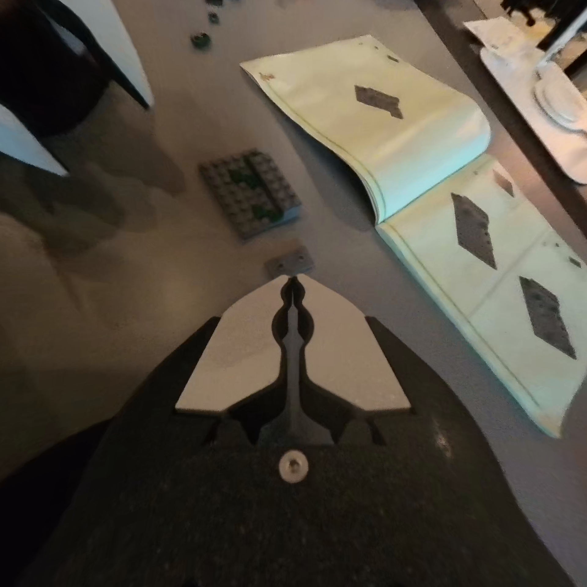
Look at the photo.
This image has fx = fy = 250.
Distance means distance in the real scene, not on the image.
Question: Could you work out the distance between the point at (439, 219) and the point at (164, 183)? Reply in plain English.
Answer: Estimated: 21.9 centimeters.

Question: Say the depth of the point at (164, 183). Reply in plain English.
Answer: I'd say 16.9 centimeters.

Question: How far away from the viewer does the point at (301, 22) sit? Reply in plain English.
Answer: It's about 26.0 centimeters away.

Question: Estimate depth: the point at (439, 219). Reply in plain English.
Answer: Around 21.3 centimeters.

